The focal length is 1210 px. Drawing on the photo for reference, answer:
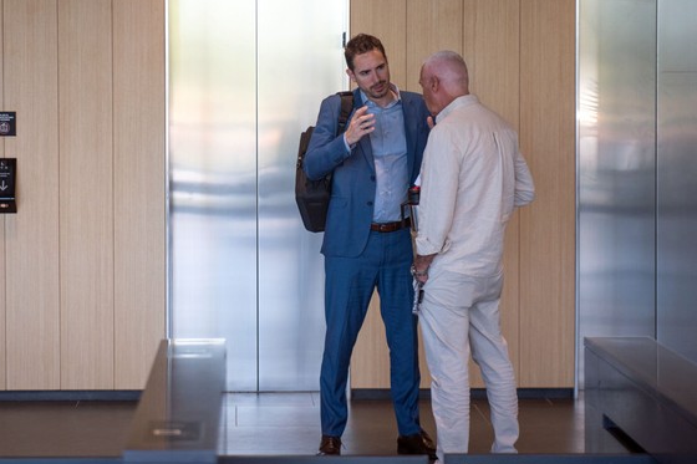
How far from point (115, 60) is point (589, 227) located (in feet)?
9.23

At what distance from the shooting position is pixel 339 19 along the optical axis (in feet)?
22.5

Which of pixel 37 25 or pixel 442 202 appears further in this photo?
pixel 37 25

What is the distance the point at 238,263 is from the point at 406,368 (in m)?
1.83

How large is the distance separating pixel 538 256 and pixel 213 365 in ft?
12.7

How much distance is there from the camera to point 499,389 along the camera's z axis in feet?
16.3

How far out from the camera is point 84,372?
21.9ft

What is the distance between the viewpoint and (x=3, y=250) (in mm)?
6612

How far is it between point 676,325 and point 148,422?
200 inches

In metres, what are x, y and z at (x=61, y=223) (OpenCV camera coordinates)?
(-1.58, -0.05, 6.62)

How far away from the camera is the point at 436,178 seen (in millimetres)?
4701

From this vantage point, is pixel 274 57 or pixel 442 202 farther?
pixel 274 57

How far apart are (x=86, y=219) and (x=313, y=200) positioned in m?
1.81

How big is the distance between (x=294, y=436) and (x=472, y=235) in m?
1.70

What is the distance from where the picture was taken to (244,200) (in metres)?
6.86

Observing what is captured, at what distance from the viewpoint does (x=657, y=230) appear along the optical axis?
696cm

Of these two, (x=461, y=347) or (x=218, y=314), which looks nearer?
(x=461, y=347)

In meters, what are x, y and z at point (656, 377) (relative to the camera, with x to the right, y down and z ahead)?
(0.74, 0.35, 2.93)

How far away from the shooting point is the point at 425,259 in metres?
4.79

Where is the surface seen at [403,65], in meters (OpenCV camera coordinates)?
(0.30, -0.92, 6.65)

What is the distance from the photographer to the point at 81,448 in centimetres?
563
